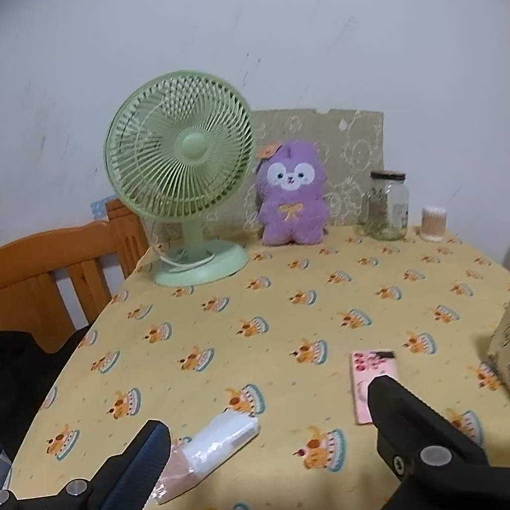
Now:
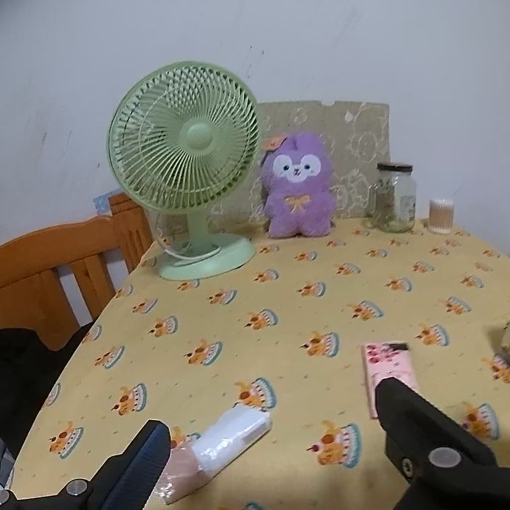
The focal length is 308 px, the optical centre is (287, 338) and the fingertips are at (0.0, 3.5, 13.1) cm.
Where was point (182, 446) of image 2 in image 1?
[174, 449]
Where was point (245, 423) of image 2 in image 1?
[234, 428]
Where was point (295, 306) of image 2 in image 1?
[286, 314]
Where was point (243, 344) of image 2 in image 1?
[235, 351]
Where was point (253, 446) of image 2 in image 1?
[242, 450]
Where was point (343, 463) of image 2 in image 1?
[327, 467]
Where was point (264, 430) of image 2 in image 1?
[252, 434]
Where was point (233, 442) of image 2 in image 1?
[222, 446]
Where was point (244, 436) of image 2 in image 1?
[233, 441]
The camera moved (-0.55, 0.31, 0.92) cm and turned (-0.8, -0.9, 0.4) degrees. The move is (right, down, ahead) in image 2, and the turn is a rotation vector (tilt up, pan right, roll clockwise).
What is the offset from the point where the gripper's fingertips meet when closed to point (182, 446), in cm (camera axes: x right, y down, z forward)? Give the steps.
In image 1: (174, 449)
Lens distortion: too large to triangulate
Depth ≈ 19.3 cm
Right of the camera ≈ -7.1 cm
Down from the camera ≈ 7.4 cm
Offset = (right, down, depth) - fingertips = (-7.1, 7.4, 19.3) - (0.0, 3.5, 13.1) = (-7.1, 3.9, 6.2) cm
If I closed now, would that point be between the fingertips? no
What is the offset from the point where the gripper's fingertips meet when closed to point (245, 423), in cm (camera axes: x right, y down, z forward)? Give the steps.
In image 1: (234, 428)
Lens distortion: small
Without the rotation = (234, 428) rotated by (0.8, 0.9, -0.4) degrees = (240, 423)
Shift in x = 240 - 245 = -5 px, too small to triangulate
Depth ≈ 20.6 cm
Right of the camera ≈ -2.9 cm
Down from the camera ≈ 5.9 cm
Offset = (right, down, depth) - fingertips = (-2.9, 5.9, 20.6) - (0.0, 3.5, 13.1) = (-2.9, 2.4, 7.5) cm
If I closed now, would that point be between the fingertips? no
